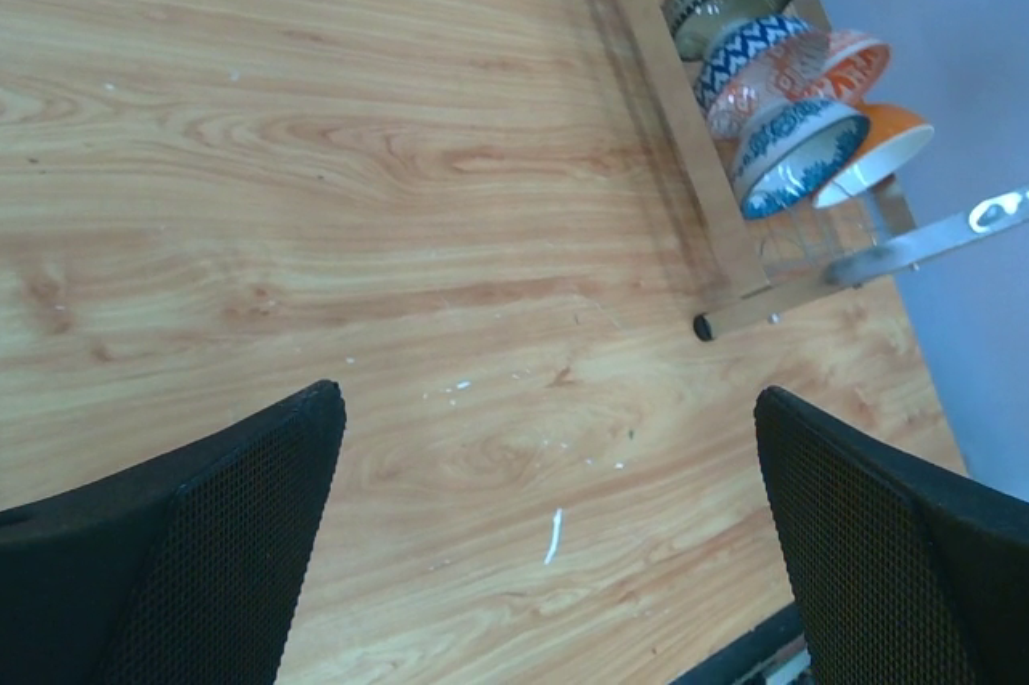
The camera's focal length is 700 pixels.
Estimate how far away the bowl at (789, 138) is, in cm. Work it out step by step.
Physical size ≈ 11.4 cm
Edges: (732, 184), (860, 114)
Size in the image = sqrt((860 - 732)^2 + (184 - 114)^2) = 146 px
Depth = focal length * physical size / size in the image = 700 * 11.4 / 146 = 54.7 cm
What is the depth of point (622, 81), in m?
0.597
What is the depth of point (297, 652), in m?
0.318
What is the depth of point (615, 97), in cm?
58.5
